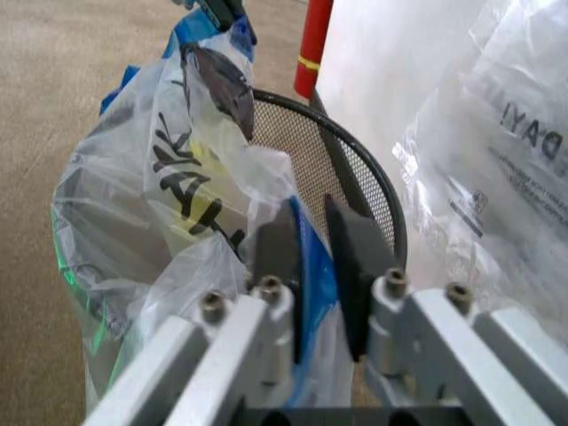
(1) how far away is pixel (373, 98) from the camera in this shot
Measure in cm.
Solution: Roughly 59.7 cm.
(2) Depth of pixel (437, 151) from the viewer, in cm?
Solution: It's about 32.0 cm away.
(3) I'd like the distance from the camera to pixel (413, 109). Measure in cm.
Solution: About 47.5 cm from the camera.
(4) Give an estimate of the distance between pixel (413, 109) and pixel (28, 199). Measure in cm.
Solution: approx 65.9 cm
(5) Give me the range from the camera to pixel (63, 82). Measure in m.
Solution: Looks like 0.733 m.
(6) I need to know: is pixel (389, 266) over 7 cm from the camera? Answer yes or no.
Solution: yes
